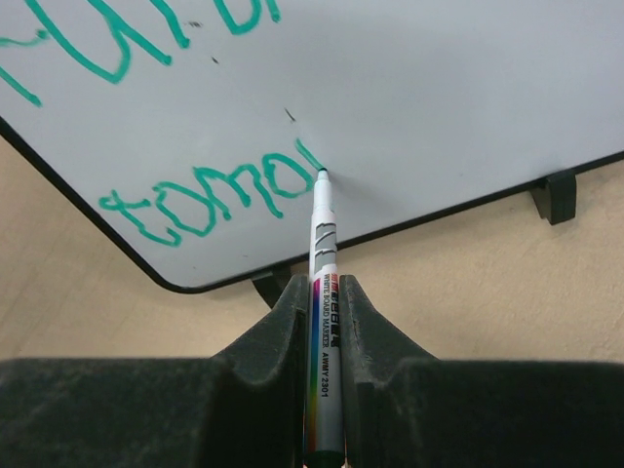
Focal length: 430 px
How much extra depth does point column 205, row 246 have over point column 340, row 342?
0.115 metres
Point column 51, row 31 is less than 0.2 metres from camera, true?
Yes
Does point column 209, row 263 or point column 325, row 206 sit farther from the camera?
Point column 209, row 263
